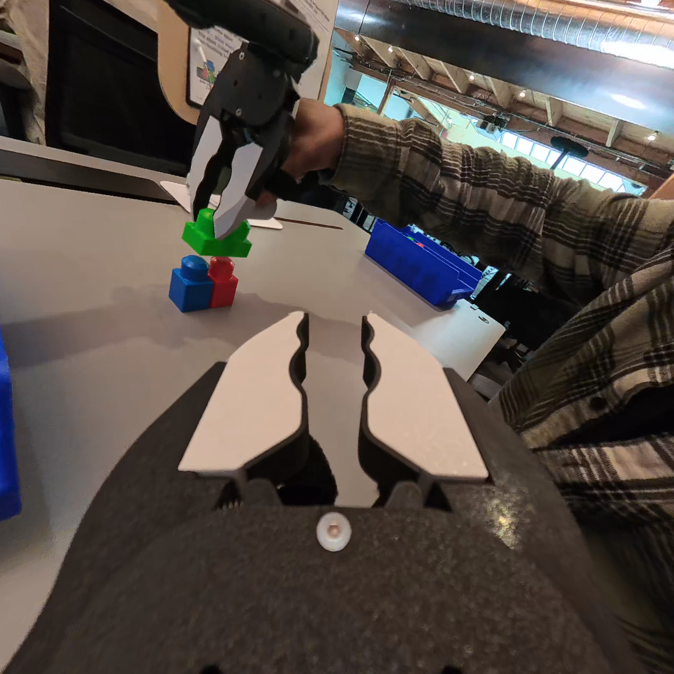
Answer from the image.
**Work out how far point (330, 115) is from the camera's viewpoint. Report lengths in centimetres.**
~27.0 centimeters

**Find out if point (295, 283) is farther than 30 centimeters from the camera**
yes

**Estimate the camera's range to point (104, 139). Report lengths in centimetres.**
~99.2 centimeters

**Checking: how far is point (441, 198) from my camera right now in centimetres?**
~32.7 centimeters

